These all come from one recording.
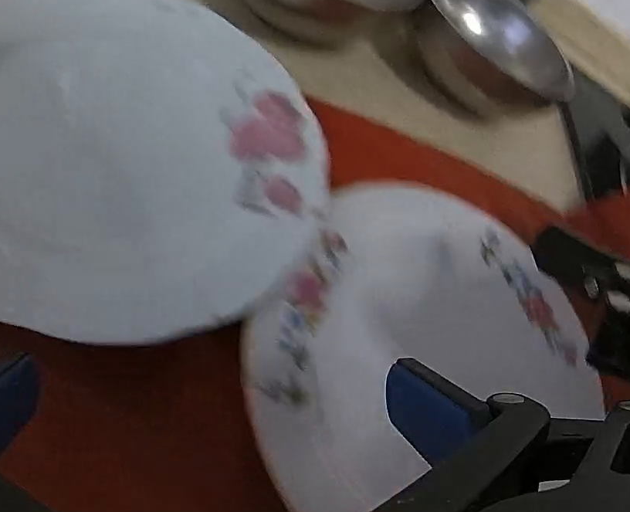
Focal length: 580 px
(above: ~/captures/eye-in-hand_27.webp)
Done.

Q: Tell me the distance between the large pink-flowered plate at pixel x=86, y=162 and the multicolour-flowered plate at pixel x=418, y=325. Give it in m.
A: approximately 0.132 meters
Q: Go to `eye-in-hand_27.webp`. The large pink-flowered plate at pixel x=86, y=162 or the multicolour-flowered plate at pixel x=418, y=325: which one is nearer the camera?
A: the large pink-flowered plate
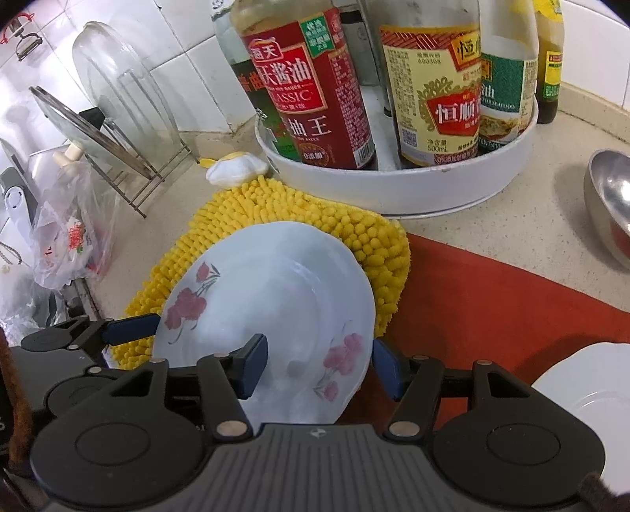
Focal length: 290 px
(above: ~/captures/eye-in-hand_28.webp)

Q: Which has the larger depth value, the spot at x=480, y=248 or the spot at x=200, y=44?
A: the spot at x=200, y=44
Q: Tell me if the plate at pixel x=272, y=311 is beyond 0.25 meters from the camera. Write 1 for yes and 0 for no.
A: 0
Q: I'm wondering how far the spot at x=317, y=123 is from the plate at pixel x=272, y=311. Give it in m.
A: approximately 0.118 meters
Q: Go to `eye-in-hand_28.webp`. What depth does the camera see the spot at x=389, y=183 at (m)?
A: approximately 0.177 meters
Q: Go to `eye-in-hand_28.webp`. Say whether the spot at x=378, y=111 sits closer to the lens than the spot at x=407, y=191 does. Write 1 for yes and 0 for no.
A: 0
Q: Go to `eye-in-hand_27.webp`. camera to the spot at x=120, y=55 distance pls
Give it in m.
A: approximately 0.207 meters
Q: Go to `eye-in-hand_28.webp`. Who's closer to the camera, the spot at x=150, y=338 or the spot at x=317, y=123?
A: the spot at x=317, y=123
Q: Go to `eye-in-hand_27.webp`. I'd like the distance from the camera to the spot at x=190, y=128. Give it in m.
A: approximately 0.204 meters
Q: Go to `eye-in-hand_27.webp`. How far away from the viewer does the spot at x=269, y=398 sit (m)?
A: approximately 0.161 meters
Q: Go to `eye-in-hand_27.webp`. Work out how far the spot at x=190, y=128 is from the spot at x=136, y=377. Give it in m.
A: approximately 0.096 meters
